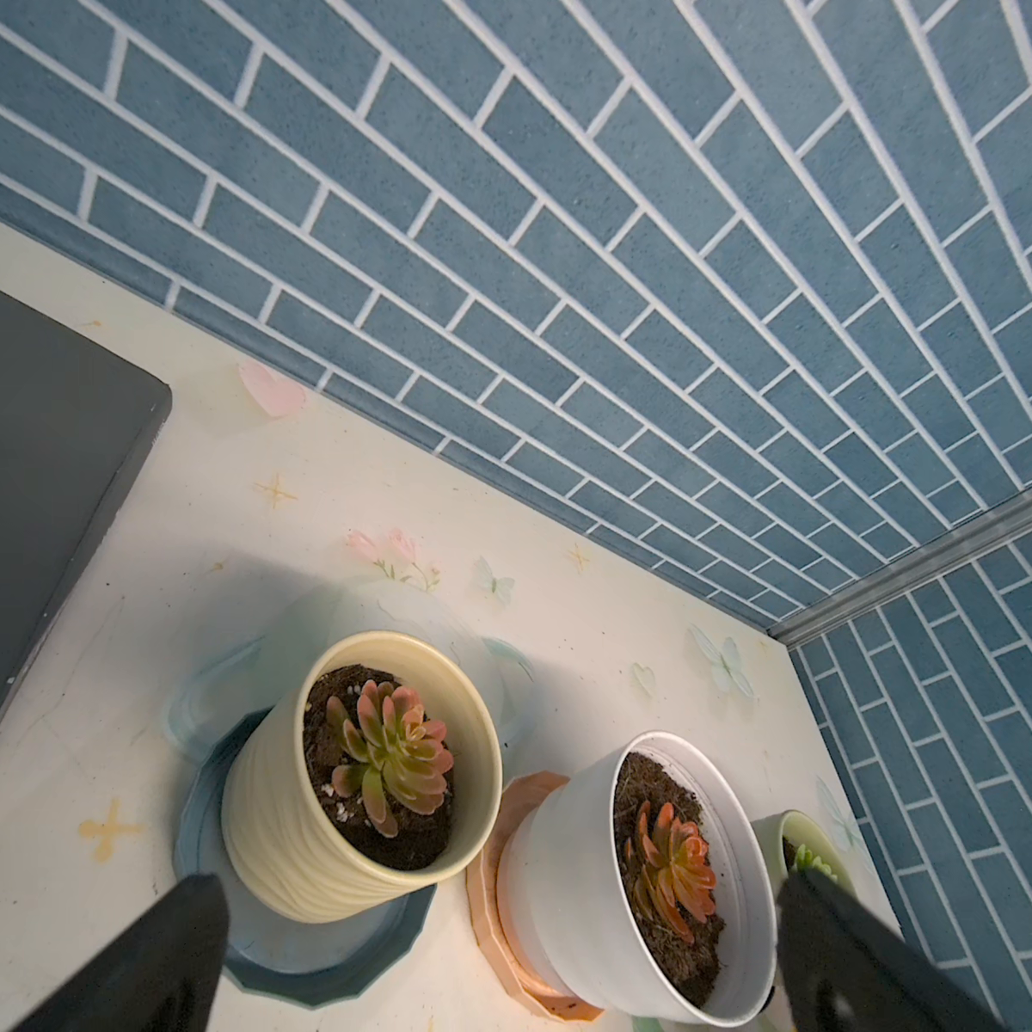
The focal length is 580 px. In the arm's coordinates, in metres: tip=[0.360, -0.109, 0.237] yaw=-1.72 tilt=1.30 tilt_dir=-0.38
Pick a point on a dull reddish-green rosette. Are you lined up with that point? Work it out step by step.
Dull reddish-green rosette: pixel (384, 756)
Spot straight below the gripper: (127, 1016)
Offset right in the image ≈ 0.049 m
Offset up in the image ≈ 0.080 m
Image right, in the arm's axes = (cos(yaw), sin(yaw)) = (cos(-1.72), sin(-1.72)) = (-0.149, -0.989)
Image up, in the arm's axes = (-sin(yaw), cos(yaw)) = (0.989, -0.149)
Move = offset right × image right + offset up × image up = 0.049 × (-0.149, -0.989) + 0.080 × (0.989, -0.149) = (0.072, -0.060) m
Goal = tip + move = (0.360, -0.109) + (0.072, -0.060) = (0.432, -0.169) m
Length of the move = √(0.072² + (-0.060)²) = 0.094 m
Lined up (within 0.02 m)? 0.094 ≥ 0.02, so no
